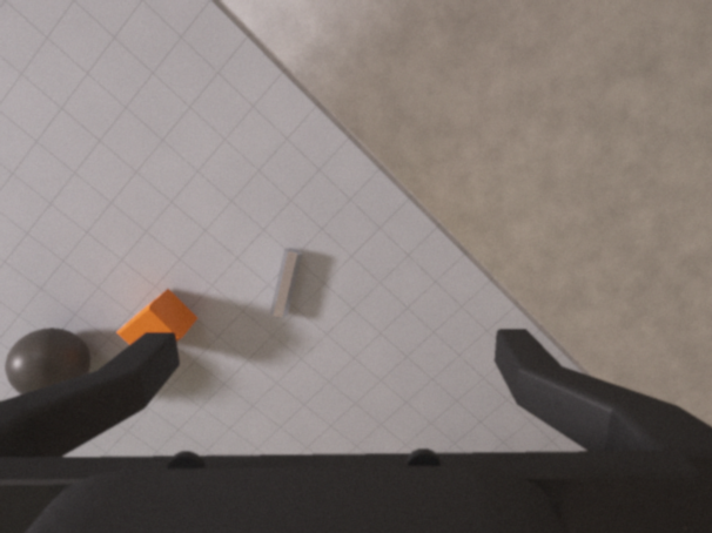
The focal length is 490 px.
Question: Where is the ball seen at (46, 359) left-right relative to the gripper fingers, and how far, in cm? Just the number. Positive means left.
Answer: 13.3

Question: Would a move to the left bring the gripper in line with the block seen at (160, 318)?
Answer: yes

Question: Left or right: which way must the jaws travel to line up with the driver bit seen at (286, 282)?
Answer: left

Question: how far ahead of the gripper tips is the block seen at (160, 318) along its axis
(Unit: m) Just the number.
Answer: 0.079

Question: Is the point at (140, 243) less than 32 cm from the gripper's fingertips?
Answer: yes

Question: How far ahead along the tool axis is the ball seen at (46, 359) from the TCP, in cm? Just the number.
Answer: 7.2

